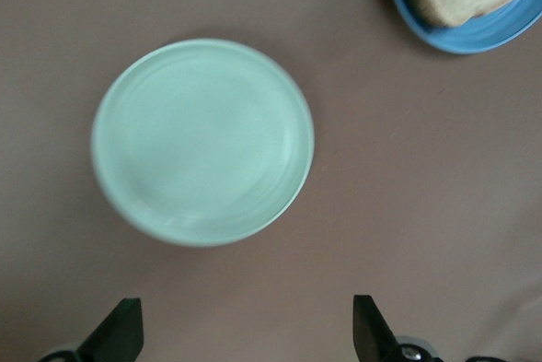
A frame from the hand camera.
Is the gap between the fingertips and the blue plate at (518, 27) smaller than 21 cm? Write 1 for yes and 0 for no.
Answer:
0
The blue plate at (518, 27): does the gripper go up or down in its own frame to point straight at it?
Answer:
up
